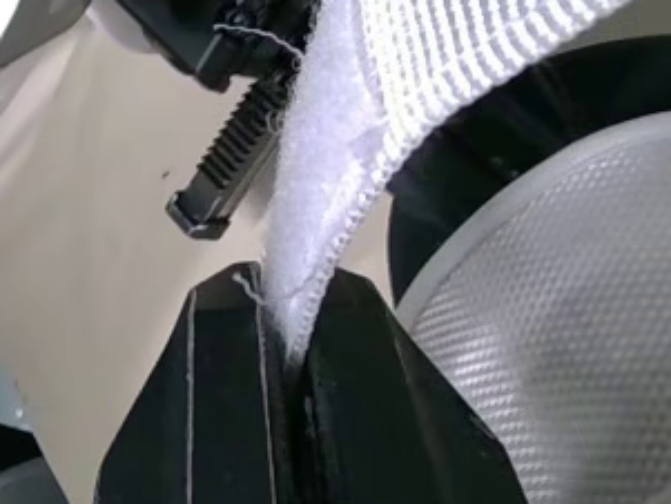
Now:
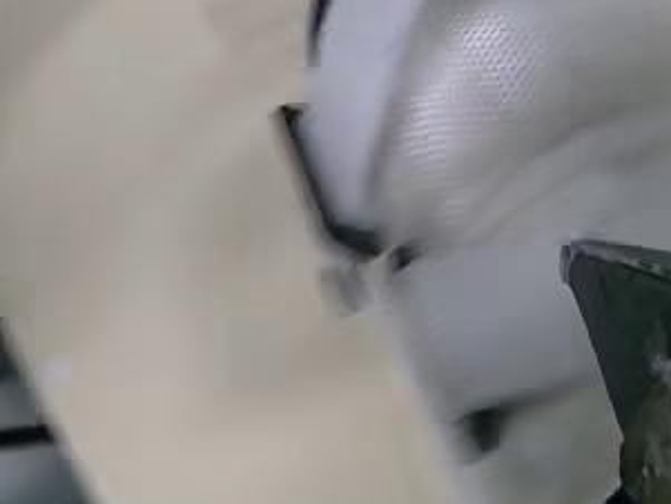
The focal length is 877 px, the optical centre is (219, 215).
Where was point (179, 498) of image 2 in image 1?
out of view
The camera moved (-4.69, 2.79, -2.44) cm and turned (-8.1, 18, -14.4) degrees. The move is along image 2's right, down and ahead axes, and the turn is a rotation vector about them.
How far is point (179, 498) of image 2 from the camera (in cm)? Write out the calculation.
Match in image 1: out of view, so can't triangulate
Estimated depth: about 20.8 cm
